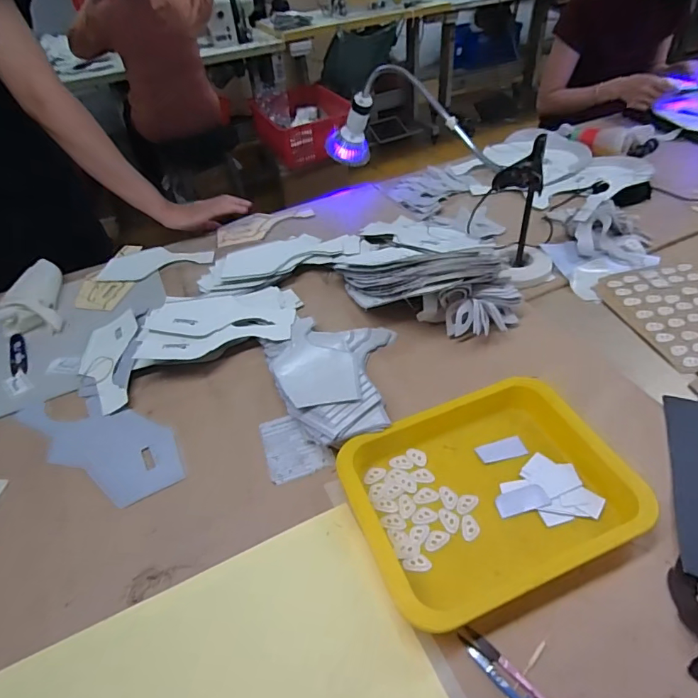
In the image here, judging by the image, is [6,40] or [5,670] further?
[6,40]

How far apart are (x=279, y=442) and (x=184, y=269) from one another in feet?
1.413

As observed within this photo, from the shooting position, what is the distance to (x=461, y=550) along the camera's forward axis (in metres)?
0.437

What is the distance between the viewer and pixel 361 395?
20.67 inches

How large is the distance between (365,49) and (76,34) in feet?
4.360

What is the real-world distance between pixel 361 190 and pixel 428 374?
0.527 m

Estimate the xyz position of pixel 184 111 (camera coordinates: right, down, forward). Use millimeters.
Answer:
(-651, -940, 1847)

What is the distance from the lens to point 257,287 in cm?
73.5

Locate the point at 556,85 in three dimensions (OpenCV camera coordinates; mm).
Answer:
(558, -709, 1254)

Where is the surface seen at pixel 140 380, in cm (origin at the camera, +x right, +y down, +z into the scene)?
(-27.8, 4.2, 62.2)

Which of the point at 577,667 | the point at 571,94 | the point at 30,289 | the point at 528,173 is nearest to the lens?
the point at 577,667

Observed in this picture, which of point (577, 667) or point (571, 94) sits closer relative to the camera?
point (577, 667)

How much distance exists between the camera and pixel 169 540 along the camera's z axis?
1.529 ft

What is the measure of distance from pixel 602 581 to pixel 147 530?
1.421 feet

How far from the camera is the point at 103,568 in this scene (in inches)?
17.93

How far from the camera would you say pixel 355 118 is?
33.41 inches

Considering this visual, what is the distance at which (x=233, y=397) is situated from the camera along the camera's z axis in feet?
1.929

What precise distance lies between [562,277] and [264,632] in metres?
0.662

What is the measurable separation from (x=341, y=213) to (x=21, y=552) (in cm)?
73.3

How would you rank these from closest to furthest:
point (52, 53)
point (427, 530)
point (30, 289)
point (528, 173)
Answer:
point (427, 530) → point (528, 173) → point (30, 289) → point (52, 53)

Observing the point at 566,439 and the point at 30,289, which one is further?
the point at 30,289

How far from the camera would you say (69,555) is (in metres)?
0.463

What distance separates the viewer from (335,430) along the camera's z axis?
1.633 ft
